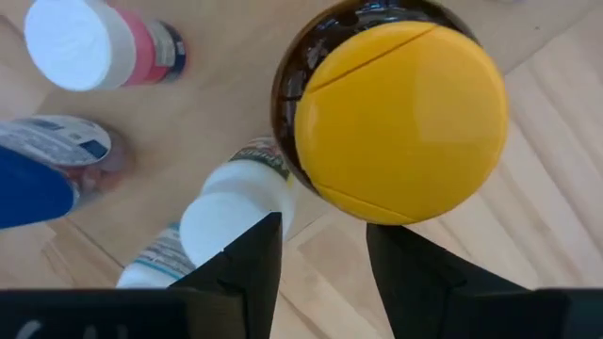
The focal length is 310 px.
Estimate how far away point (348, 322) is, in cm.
31.1
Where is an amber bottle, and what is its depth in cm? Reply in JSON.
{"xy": [396, 118], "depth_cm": 6.4}
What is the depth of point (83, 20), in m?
0.122
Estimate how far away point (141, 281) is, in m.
0.179
